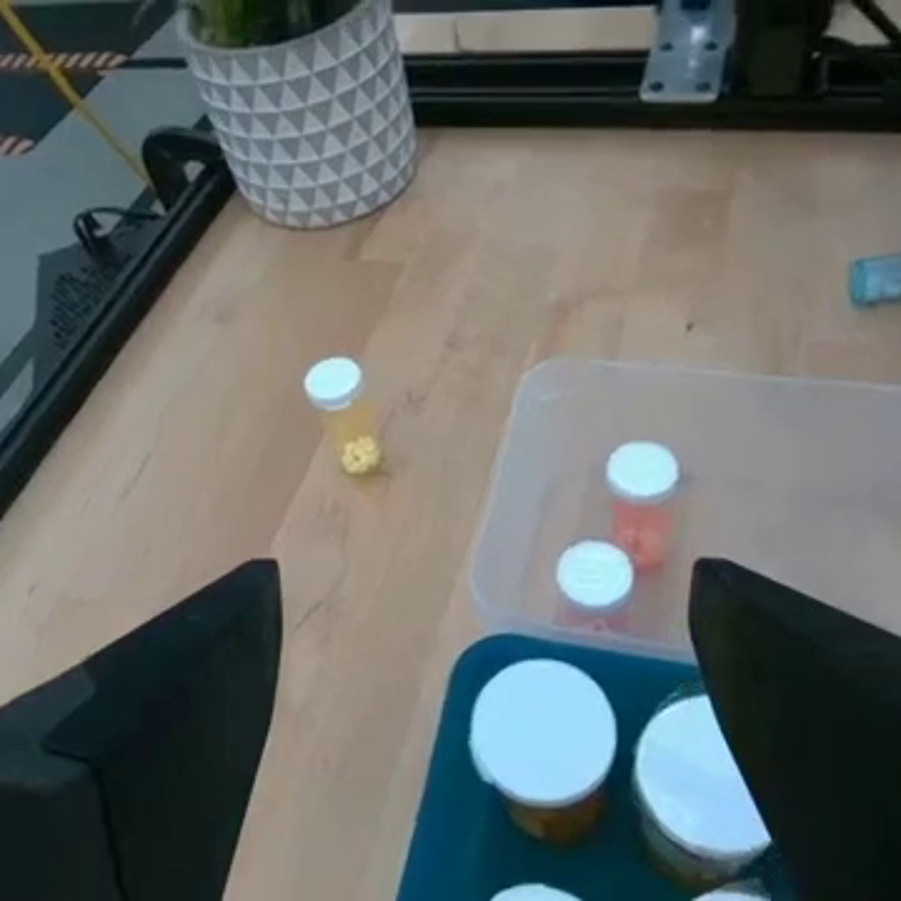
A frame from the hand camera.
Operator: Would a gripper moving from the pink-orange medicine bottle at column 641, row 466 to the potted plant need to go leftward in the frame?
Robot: Yes.
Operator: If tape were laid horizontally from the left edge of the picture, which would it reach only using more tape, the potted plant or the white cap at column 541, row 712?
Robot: The white cap.
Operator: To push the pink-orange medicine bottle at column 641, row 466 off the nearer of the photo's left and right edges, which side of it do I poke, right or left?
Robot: Left.
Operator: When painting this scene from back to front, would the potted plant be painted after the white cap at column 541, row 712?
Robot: No.
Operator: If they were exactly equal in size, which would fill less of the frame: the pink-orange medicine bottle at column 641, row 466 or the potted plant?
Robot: The potted plant.
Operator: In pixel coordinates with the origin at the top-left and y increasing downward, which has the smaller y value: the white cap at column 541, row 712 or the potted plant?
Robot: The potted plant.
